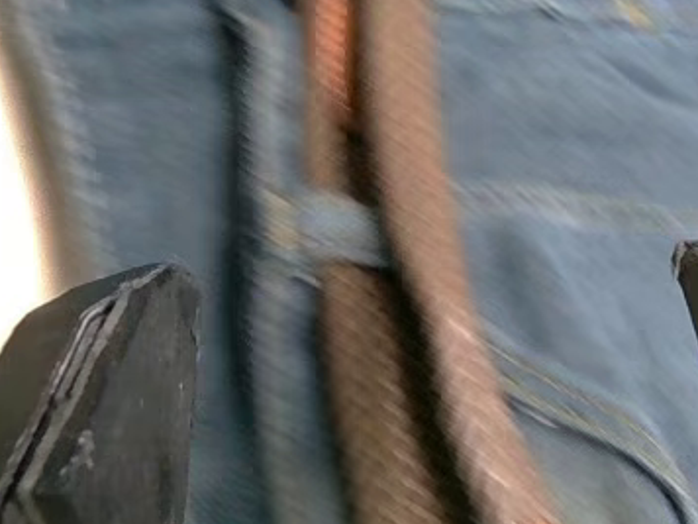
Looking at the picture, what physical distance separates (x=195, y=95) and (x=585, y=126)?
0.111 metres

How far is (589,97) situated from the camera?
21.0 centimetres

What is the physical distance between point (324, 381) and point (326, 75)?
0.198ft

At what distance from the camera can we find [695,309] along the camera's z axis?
97 millimetres

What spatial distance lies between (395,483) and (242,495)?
0.076ft

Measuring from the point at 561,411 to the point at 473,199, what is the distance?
0.049m

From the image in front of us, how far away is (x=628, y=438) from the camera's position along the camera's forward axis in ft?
0.514

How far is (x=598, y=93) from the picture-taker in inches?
8.43

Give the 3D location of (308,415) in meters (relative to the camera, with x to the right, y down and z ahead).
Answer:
(-0.006, 0.024, 0.122)

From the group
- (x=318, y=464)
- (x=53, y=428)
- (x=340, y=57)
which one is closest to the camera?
(x=53, y=428)

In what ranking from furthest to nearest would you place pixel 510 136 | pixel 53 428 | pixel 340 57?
pixel 510 136 → pixel 340 57 → pixel 53 428

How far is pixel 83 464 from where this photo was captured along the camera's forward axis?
2.52 inches

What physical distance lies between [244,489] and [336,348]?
2.6 cm

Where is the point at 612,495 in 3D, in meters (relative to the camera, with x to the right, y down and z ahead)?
(0.052, 0.046, 0.150)

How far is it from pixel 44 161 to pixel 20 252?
0.64 inches

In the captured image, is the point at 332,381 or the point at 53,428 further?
the point at 332,381

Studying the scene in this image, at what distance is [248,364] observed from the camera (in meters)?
0.123

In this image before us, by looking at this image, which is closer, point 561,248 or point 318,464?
point 318,464

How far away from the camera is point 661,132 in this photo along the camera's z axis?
0.733 feet

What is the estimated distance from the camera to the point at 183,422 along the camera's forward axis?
9.2cm

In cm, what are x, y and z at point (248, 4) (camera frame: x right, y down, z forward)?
(-1.9, -5.0, 15.1)

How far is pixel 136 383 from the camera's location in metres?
0.076

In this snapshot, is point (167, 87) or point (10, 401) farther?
point (167, 87)
